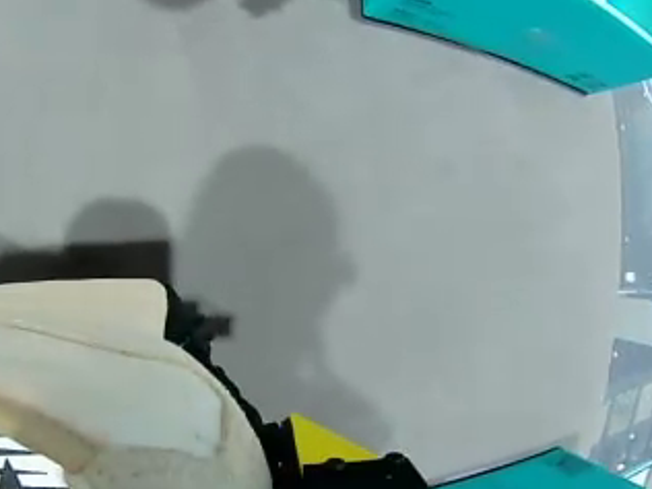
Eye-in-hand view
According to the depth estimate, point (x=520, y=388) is 38.9 centimetres from the camera.
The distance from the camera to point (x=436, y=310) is 35.0 centimetres.
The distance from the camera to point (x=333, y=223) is 31.8 centimetres.
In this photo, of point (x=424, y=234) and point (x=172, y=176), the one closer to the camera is point (x=172, y=176).
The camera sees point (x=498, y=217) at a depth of 37.2 centimetres.
